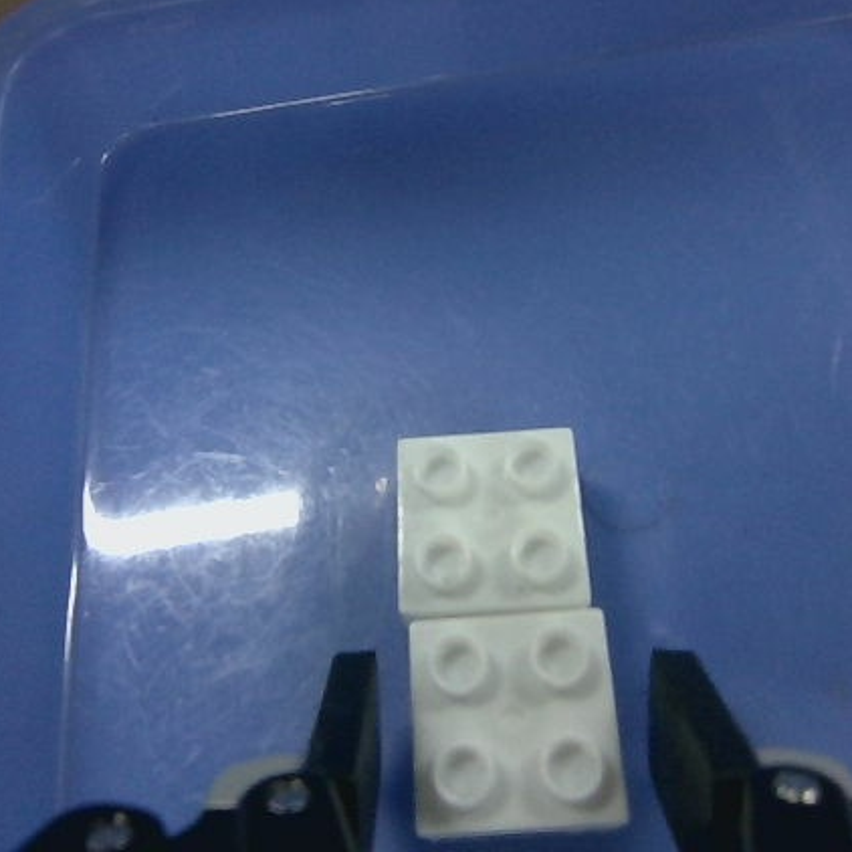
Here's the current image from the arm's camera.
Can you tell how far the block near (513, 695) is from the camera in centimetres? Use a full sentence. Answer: Looking through the camera, the block near (513, 695) is about 14.9 centimeters away.
